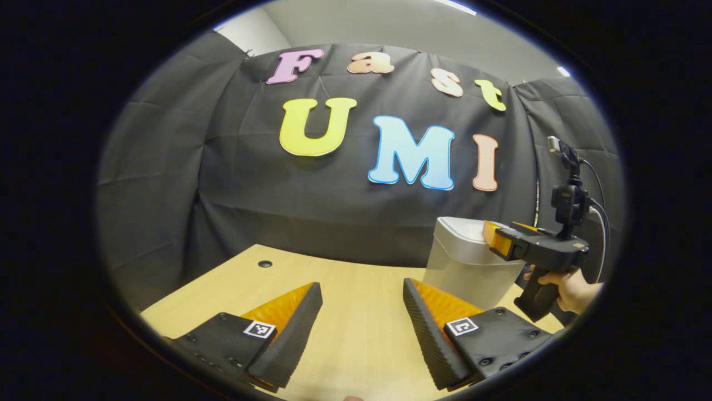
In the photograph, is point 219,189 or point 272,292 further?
point 219,189

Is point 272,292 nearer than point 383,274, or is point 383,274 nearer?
point 272,292

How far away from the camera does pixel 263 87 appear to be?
0.677m

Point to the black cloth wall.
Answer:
(184,184)

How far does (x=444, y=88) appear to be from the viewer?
2.057ft

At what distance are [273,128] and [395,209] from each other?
0.689 meters

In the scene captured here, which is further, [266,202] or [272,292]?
[266,202]

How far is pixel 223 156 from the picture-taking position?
715 mm

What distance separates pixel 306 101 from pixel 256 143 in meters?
0.327

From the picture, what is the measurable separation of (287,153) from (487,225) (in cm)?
76.0

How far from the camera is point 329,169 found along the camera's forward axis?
70.0 cm

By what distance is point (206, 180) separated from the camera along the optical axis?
2.401 feet

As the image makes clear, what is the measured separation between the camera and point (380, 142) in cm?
67.9

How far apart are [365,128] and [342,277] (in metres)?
0.679

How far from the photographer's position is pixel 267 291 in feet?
1.498

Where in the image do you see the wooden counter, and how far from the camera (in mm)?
(356, 328), 356 mm

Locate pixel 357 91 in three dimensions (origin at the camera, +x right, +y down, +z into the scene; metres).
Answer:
(0.005, -0.603, 0.665)

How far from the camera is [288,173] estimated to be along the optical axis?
2.322 ft

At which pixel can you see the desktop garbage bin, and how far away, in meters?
(465, 267), 0.278 meters

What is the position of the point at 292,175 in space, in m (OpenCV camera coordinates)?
(-0.270, -0.147, 0.707)
